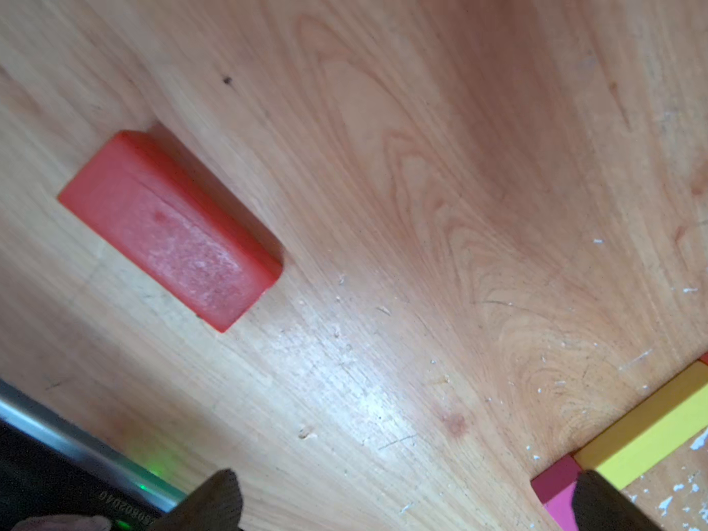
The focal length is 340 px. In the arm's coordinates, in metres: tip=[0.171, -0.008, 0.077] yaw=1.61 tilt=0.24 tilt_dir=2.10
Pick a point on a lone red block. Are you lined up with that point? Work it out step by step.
Lone red block: at (169, 231)
Going straight down, the gripper lands at: (374, 361)
Offset right in the picture ≈ -0.067 m
Offset up in the picture ≈ 0.061 m
Picture right, in the arm's axes = (cos(yaw), sin(yaw)) = (cos(1.61), sin(1.61)) = (-0.039, 0.999)
Picture up, in the arm's axes = (-sin(yaw), cos(yaw)) = (-0.999, -0.039)
Move = offset right × picture right + offset up × picture up = -0.067 × (-0.039, 0.999) + 0.061 × (-0.999, -0.039) = (-0.058, -0.069) m
Goal = tip + move = (0.171, -0.008) + (-0.058, -0.069) = (0.113, -0.077) m
Length of the move = √((-0.058)² + (-0.069)²) = 0.090 m
Lined up (within 0.02 m)? 0.090 ≥ 0.02, so no
